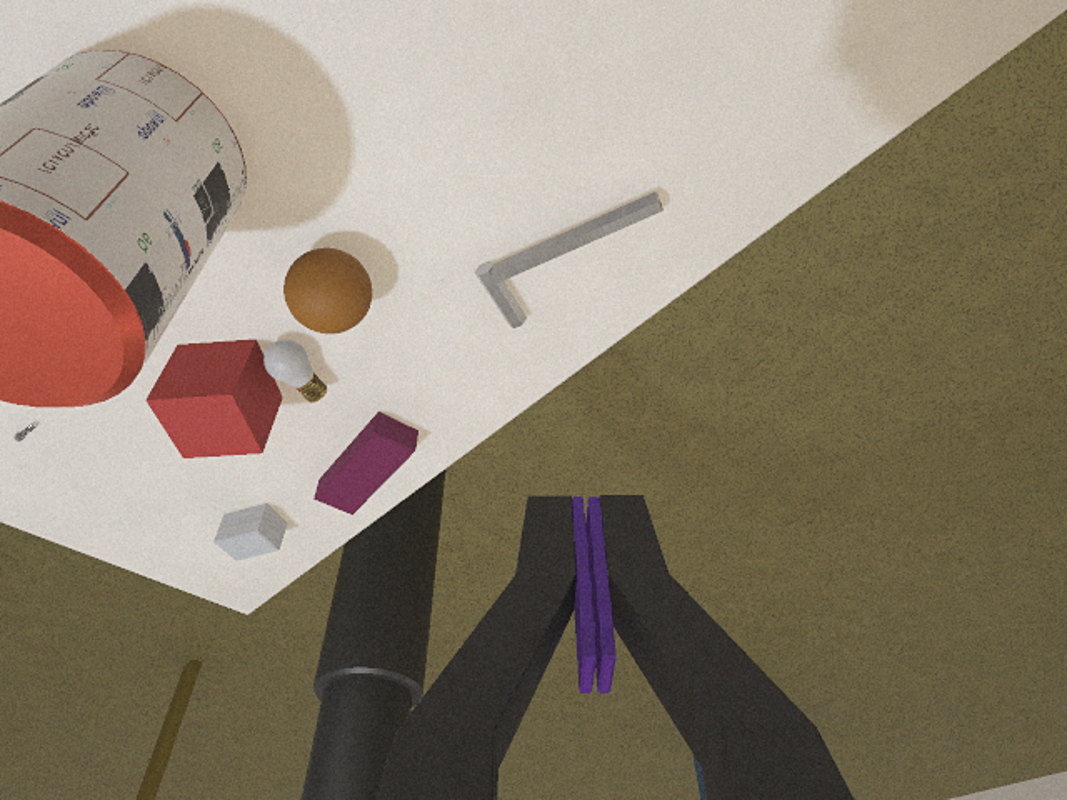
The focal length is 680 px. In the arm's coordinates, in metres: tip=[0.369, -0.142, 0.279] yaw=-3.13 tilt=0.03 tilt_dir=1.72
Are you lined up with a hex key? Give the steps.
Hex key: pixel (556, 249)
Spot straight below the gripper: (549, 110)
Error right in the picture: about 0.003 m
Error up in the picture: about -0.055 m
Picture right, in the arm's axes = (cos(yaw), sin(yaw)) = (cos(-3.13), sin(-3.13)) = (-1.000, -0.012)
Picture up, in the arm's axes = (-sin(yaw), cos(yaw)) = (0.012, -1.000)
Move = error right * picture right + error up * picture up = 0.003 * (-1.000, -0.012) + (-0.055) * (0.012, -1.000) = (-0.004, 0.055) m
New position = tip + move = (0.369, -0.142) + (-0.004, 0.055) = (0.365, -0.087) m
Distance to move = sqrt((-0.004)^2 + 0.055^2) = 0.055 m
Lined up (within 0.02 m)? 0.055 >= 0.02, so no
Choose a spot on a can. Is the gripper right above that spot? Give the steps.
Can: pixel (104, 220)
Spot straight below the gripper: (549, 110)
Error right in the picture: about -0.124 m
Error up in the picture: about 0.005 m (as if seen from straight overhead; perspective puts the point's pixel below the landing spot)
Picture right, in the arm's axes = (cos(yaw), sin(yaw)) = (cos(-3.13), sin(-3.13)) = (-1.000, -0.012)
Picture up, in the arm's axes = (-sin(yaw), cos(yaw)) = (0.012, -1.000)
Move = error right * picture right + error up * picture up = -0.124 * (-1.000, -0.012) + 0.005 * (0.012, -1.000) = (0.124, -0.004) m
New position = tip + move = (0.369, -0.142) + (0.124, -0.004) = (0.493, -0.146) m
Distance to move = sqrt(0.124^2 + (-0.004)^2) = 0.124 m
Lined up (within 0.02 m)? 0.124 >= 0.02, so no
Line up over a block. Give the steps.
Block: pixel (215, 399)
Spot straight below the gripper: (549, 110)
Error right in the picture: about -0.148 m
Error up in the picture: about -0.111 m
Picture right, in the arm's axes = (cos(yaw), sin(yaw)) = (cos(-3.13), sin(-3.13)) = (-1.000, -0.012)
Picture up, in the arm's axes = (-sin(yaw), cos(yaw)) = (0.012, -1.000)
Move = error right * picture right + error up * picture up = -0.148 * (-1.000, -0.012) + (-0.111) * (0.012, -1.000) = (0.147, 0.113) m
New position = tip + move = (0.369, -0.142) + (0.147, 0.113) = (0.516, -0.029) m
Distance to move = sqrt(0.147^2 + 0.113^2) = 0.185 m
Lined up to begin with (within 0.02 m)? 0.185 >= 0.02, so no
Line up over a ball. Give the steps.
Ball: pixel (327, 290)
Spot straight below the gripper: (549, 110)
Error right in the picture: about -0.089 m
Error up in the picture: about -0.059 m
Picture right, in the arm's axes = (cos(yaw), sin(yaw)) = (cos(-3.13), sin(-3.13)) = (-1.000, -0.012)
Picture up, in the arm's axes = (-sin(yaw), cos(yaw)) = (0.012, -1.000)
Move = error right * picture right + error up * picture up = -0.089 * (-1.000, -0.012) + (-0.059) * (0.012, -1.000) = (0.088, 0.060) m
New position = tip + move = (0.369, -0.142) + (0.088, 0.060) = (0.457, -0.082) m
Distance to move = sqrt(0.088^2 + 0.060^2) = 0.107 m
Lined up to begin with (within 0.02 m)? 0.107 >= 0.02, so no
